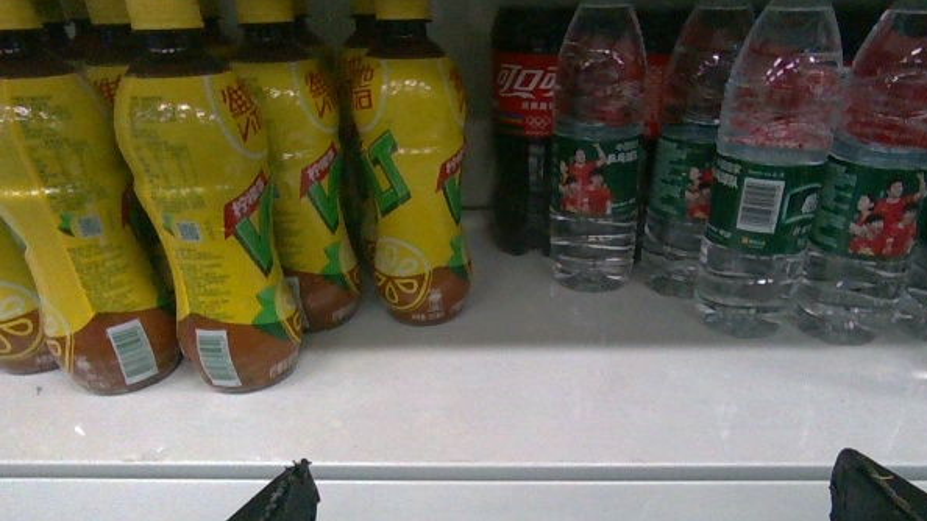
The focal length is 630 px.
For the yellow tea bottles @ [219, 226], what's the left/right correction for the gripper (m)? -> 0.153 m to the left, roughly.
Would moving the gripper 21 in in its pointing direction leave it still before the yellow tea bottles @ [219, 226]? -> No.
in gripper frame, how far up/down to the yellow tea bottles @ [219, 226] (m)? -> You'd move 0.035 m down.
